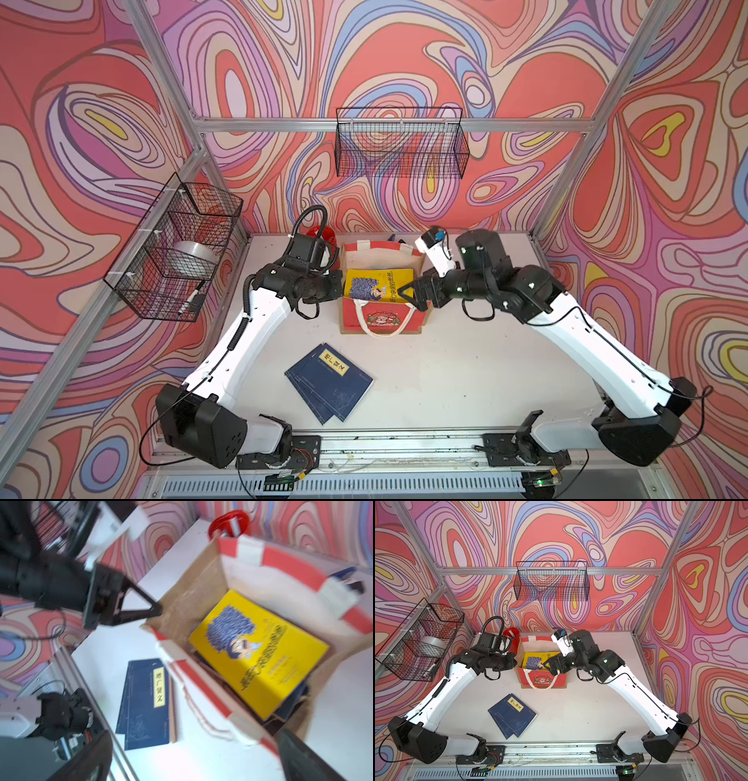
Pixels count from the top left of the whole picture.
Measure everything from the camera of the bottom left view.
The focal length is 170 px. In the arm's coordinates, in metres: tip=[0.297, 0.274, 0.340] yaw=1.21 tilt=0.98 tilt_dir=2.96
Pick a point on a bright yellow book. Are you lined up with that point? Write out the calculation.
Bright yellow book: at (260, 651)
Going straight down, the gripper lands at: (236, 740)
Offset right in the picture ≈ 0.063 m
Offset up in the picture ≈ 0.131 m
Picture right, in the arm's axes = (cos(yaw), sin(yaw)) = (cos(1.21), sin(1.21)) = (0.353, 0.936)
Picture up, in the arm's axes = (-sin(yaw), cos(yaw)) = (-0.936, 0.353)
Move = offset right * picture right + offset up * picture up = 0.063 * (0.353, 0.936) + 0.131 * (-0.936, 0.353) = (-0.100, 0.105) m
Goal = tip + move = (0.297, 0.274) + (-0.100, 0.105) = (0.197, 0.379) m
Distance to move = sqrt((-0.100)^2 + 0.105^2) = 0.145 m
Lined up (within 0.02 m)? 0.145 >= 0.02, so no
